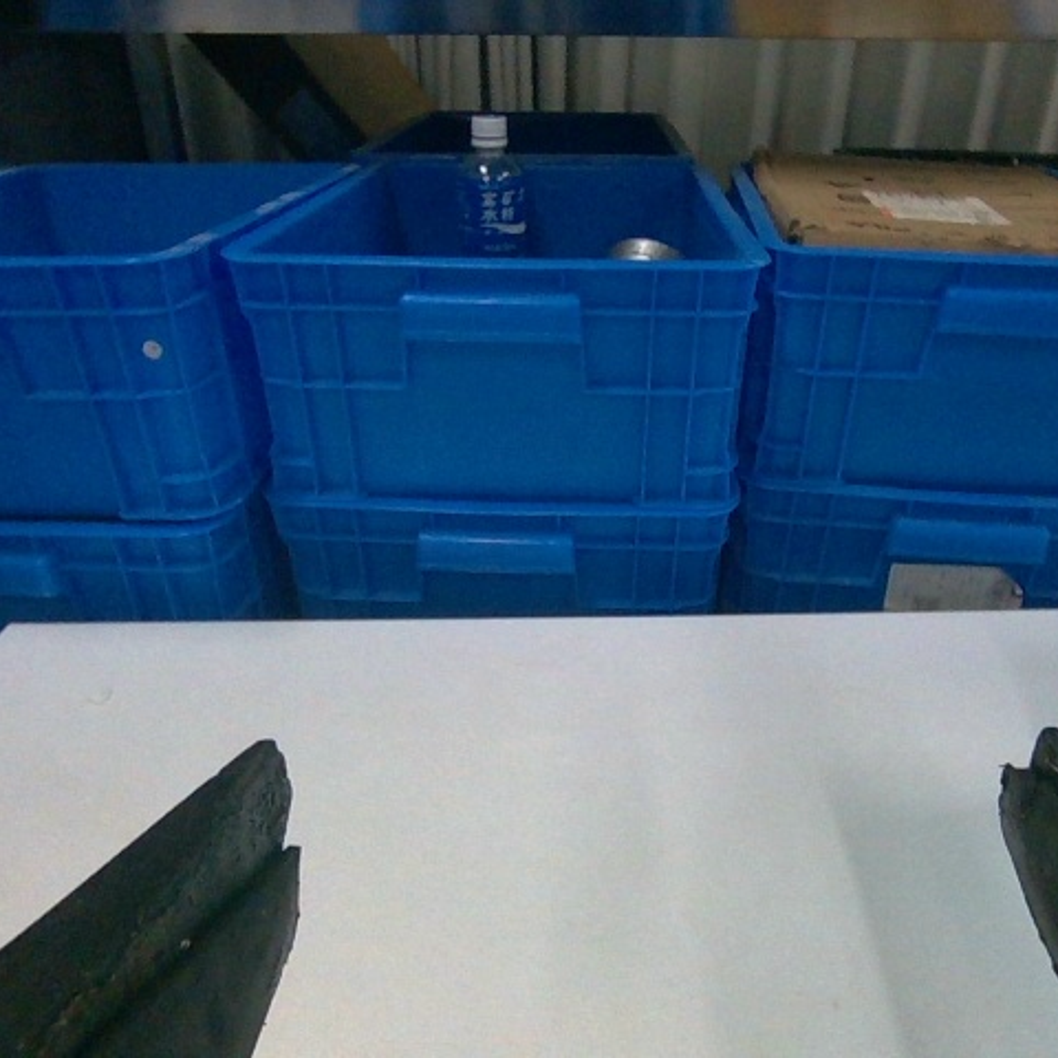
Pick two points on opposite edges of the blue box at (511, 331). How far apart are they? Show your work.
True span ≈ 29.0 cm
Edge pixels: (253, 329), (743, 334)
Apparent span = √((743 - 253)² + (334 - 329)²) = 490 px
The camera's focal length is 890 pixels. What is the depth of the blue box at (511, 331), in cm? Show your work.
Distance = focal length × true span / apparent span = 890 × 29.0 / 490 = 52.7 cm
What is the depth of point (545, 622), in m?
0.559
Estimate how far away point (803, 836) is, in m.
0.412
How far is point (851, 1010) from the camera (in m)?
0.337
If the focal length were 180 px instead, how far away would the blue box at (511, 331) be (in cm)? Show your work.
Distance = focal length × true span / apparent span = 180 × 29.0 / 490 = 10.7 cm
